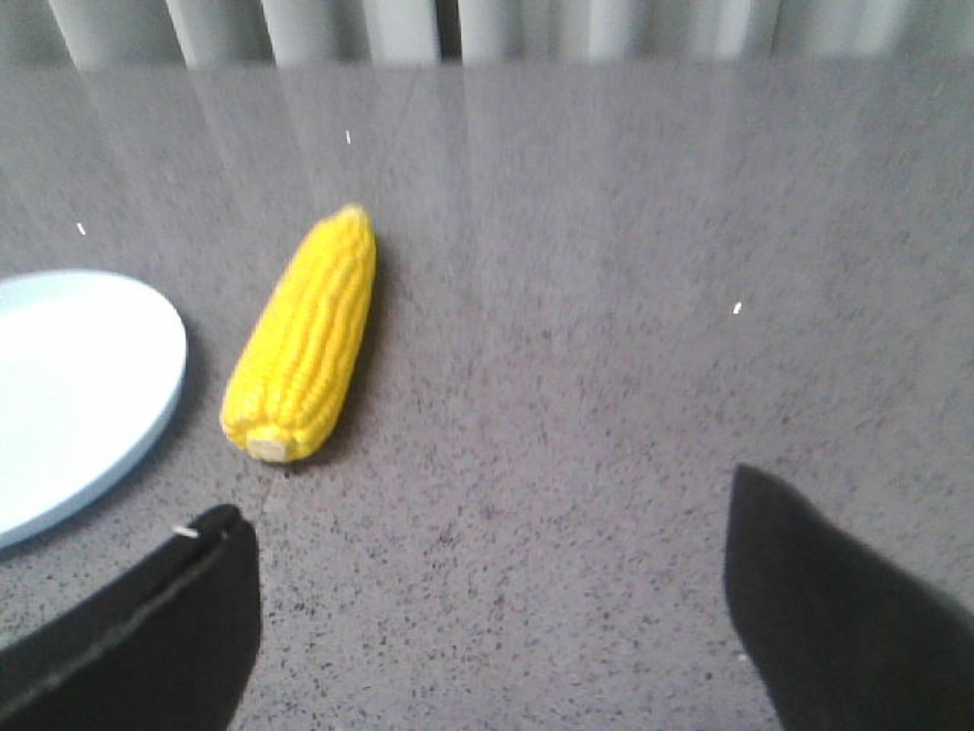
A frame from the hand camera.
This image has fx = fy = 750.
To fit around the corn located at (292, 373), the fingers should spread 5.0 cm.
